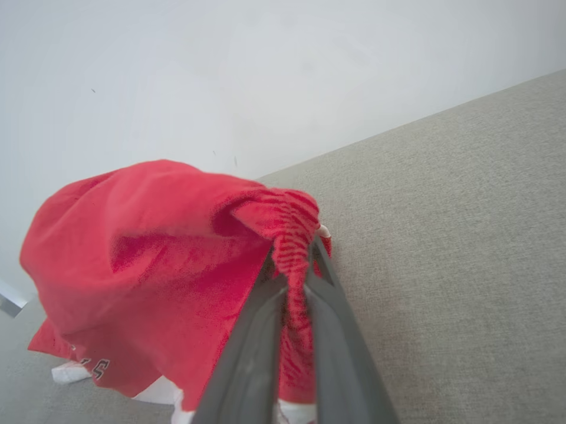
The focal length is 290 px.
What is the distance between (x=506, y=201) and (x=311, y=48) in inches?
15.45

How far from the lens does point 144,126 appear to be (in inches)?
23.75

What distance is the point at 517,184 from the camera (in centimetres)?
20.0

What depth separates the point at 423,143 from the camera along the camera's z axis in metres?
0.307

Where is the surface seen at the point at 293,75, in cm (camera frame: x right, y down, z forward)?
(1.9, -23.5, 49.4)

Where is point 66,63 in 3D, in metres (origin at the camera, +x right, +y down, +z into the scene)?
(-0.404, -0.278, 0.551)

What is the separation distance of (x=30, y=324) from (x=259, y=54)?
546mm

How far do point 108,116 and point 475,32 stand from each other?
67.8 centimetres

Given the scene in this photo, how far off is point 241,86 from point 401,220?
411 millimetres

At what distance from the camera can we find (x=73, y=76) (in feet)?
1.851

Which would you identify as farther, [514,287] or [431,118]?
[431,118]

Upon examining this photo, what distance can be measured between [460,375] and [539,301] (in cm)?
5.8

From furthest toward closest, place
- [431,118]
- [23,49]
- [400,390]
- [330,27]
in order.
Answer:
[23,49], [330,27], [431,118], [400,390]

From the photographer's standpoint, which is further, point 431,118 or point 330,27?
point 330,27

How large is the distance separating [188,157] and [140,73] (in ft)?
0.570

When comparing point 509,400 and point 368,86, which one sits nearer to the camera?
point 509,400

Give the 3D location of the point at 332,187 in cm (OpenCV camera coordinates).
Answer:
(5.5, -2.7, 31.8)

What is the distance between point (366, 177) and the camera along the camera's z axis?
304 millimetres

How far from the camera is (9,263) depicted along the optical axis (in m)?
0.983

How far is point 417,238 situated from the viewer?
0.678 feet

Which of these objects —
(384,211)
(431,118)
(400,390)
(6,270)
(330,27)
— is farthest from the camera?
(6,270)

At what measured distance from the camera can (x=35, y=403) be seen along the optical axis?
28.6 cm

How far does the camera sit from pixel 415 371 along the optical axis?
0.475 ft
